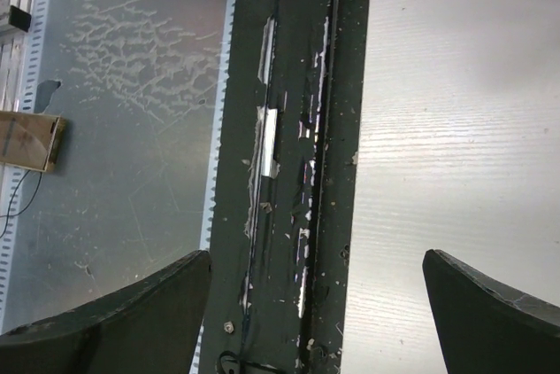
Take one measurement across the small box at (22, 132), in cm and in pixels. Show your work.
Actual size ≈ 7.4 cm
Edges: (16, 165), (27, 114)
Apparent size = sqrt((27 - 16)^2 + (165 - 114)^2) = 52 px
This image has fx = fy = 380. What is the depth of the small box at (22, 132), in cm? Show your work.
Depth = focal length * actual size / apparent size = 380 * 7.4 / 52 = 54.1 cm
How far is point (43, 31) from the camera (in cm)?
56.3
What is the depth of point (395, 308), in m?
0.32
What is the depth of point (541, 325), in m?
0.08
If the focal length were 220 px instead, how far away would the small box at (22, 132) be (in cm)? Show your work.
Depth = focal length * actual size / apparent size = 220 * 7.4 / 52 = 31.3 cm
